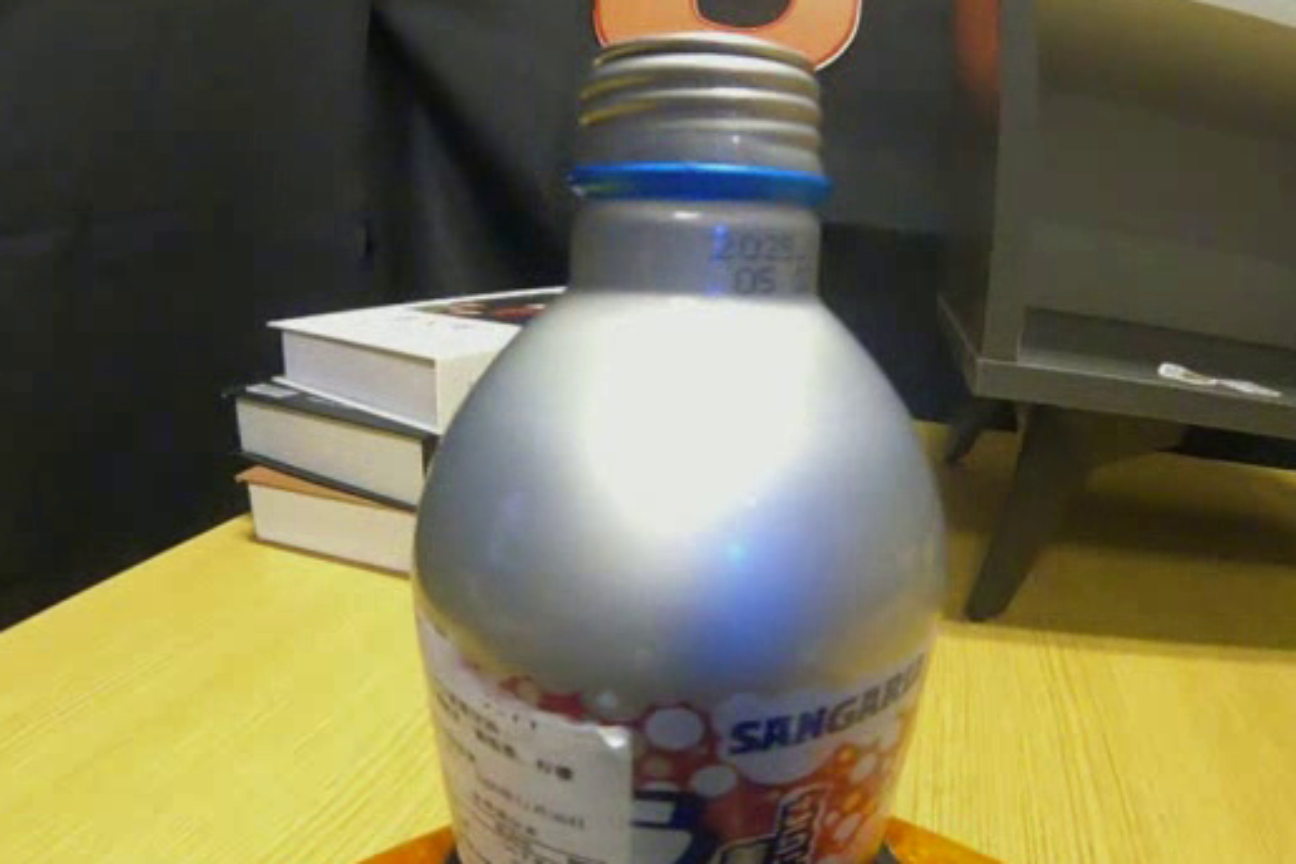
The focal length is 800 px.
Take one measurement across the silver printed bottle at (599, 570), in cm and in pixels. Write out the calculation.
Physical span ≈ 5.7 cm
Opposite edges: (415, 570), (940, 570)
Span in pixels = 940 - 415 = 525 px
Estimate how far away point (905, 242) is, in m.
0.65
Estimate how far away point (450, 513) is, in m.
0.08
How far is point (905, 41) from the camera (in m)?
0.61
